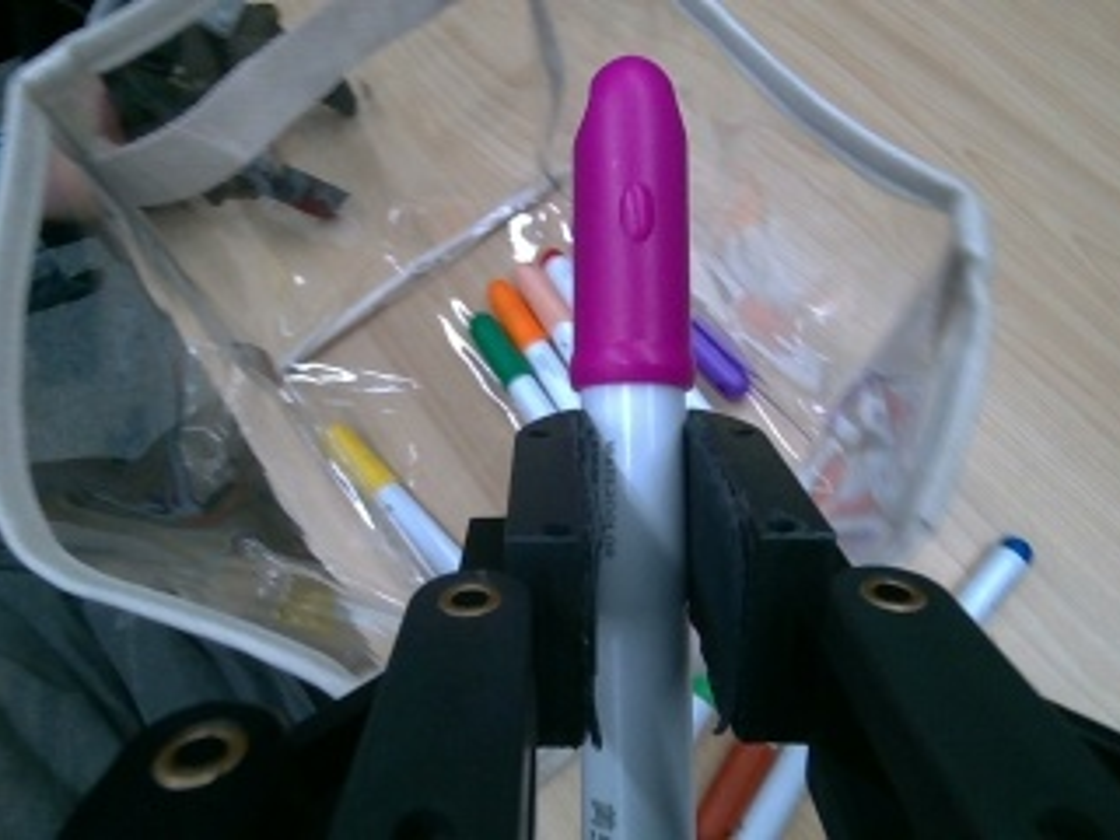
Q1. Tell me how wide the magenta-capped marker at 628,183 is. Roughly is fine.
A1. Close to 0.02 m.

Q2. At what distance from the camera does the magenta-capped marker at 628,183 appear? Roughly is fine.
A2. Depth: 0.12 m.

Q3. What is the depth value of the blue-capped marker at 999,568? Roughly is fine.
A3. Its depth is about 0.33 m.

